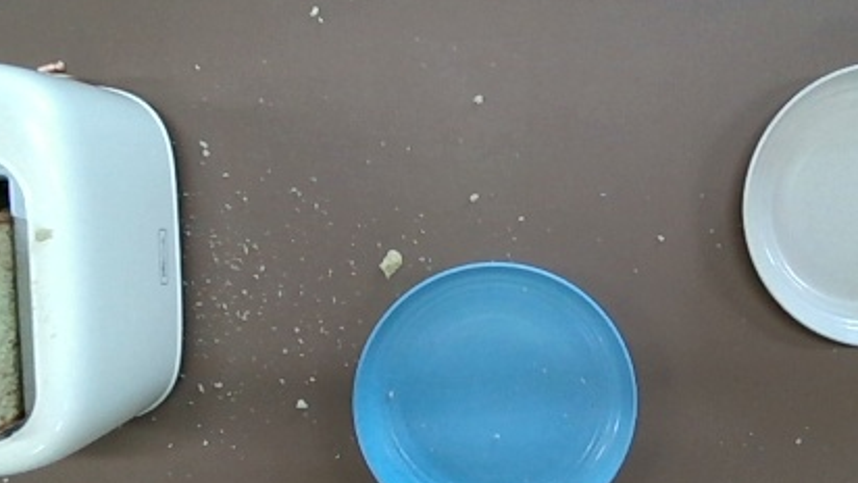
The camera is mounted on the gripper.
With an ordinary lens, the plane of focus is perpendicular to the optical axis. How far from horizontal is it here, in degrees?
4

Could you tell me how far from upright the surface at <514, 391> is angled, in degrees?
87

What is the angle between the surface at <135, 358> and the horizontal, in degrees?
90

